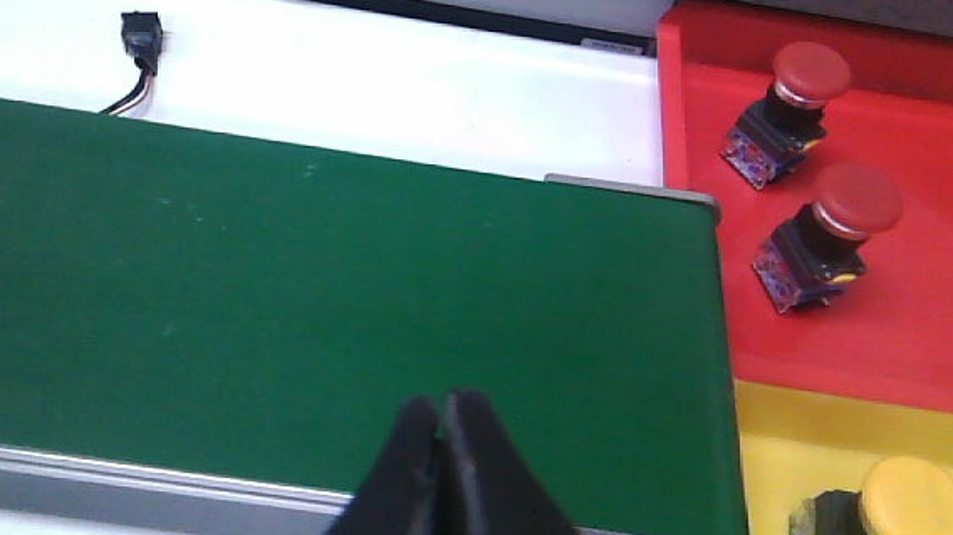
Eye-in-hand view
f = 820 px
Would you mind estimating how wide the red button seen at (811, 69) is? About 3.7 centimeters.
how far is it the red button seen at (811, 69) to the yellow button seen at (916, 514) About 22.0 centimeters.
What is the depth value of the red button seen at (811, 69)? About 41.2 centimeters.
